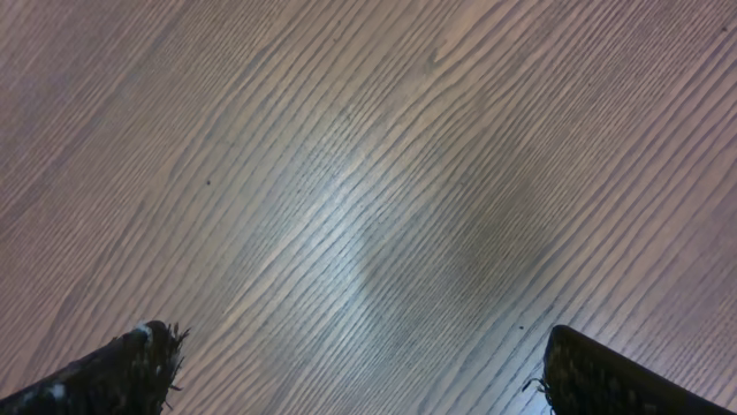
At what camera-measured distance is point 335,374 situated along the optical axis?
0.30 meters

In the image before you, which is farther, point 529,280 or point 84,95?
point 84,95

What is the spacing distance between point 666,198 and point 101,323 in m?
0.47

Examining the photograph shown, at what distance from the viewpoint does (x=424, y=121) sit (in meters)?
0.31

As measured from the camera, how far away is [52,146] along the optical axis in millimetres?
338

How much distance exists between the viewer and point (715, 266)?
277 mm

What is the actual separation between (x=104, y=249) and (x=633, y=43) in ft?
1.56

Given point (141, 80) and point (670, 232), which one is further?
point (141, 80)

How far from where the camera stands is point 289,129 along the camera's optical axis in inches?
12.49

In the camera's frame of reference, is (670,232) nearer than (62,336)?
Yes

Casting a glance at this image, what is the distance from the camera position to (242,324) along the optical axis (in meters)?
0.31

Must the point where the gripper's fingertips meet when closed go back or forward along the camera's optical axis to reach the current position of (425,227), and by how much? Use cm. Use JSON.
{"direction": "forward", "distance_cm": 20.6}

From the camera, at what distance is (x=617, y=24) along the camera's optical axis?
296 mm

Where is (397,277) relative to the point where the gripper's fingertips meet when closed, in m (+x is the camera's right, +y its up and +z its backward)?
(0.026, -0.022, -0.205)

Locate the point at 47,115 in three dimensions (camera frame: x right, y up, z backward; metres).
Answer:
(-0.292, 0.083, -0.340)

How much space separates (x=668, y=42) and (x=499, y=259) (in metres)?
0.22

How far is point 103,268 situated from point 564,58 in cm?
42.9

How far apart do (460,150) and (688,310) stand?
0.681ft

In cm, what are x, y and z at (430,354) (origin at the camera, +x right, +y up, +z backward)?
(5.1, -11.7, -29.4)

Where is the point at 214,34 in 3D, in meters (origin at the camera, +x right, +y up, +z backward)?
(-0.134, 0.153, -0.330)

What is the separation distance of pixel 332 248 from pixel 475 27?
217 millimetres

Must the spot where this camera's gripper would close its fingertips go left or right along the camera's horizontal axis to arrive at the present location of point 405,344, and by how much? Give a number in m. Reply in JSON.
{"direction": "right", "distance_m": 0.033}

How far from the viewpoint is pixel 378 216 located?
0.30 m

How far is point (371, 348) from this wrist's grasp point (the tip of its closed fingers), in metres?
0.22

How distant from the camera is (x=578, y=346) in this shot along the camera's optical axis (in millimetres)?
83
